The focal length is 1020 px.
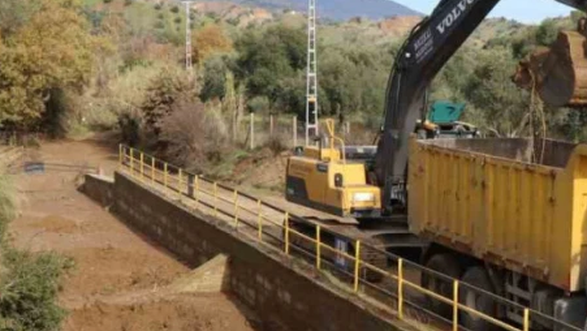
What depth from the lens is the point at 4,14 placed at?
44361 mm

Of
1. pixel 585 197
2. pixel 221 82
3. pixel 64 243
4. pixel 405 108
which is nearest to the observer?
pixel 585 197

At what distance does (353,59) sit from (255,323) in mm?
27282

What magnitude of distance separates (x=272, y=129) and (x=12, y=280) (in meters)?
25.9

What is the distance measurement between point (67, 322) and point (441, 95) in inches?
757

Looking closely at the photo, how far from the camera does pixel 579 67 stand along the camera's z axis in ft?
38.5

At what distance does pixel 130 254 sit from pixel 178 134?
1365 centimetres

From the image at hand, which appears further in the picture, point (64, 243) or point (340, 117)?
point (340, 117)

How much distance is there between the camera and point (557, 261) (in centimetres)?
1154

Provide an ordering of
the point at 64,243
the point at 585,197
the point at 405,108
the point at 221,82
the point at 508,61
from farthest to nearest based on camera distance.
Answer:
1. the point at 221,82
2. the point at 508,61
3. the point at 64,243
4. the point at 405,108
5. the point at 585,197

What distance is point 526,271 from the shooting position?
1216 centimetres

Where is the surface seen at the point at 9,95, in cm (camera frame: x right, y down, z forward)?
(-1137, -275, 4348)

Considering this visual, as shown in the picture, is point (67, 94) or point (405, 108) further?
point (67, 94)

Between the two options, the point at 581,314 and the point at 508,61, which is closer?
the point at 581,314

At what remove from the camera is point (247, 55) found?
4583 centimetres

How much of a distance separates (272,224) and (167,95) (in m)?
19.0

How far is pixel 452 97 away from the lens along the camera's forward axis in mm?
33911

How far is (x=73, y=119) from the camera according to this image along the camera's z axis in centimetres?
4943

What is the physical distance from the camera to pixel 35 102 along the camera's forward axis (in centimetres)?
4473

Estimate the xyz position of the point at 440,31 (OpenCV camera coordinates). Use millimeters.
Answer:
(2329, -2105, 16133)

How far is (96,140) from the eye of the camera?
158 ft

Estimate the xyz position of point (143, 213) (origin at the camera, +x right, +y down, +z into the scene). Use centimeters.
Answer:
(-414, 136, 2935)

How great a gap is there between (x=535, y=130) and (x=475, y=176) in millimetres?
1892
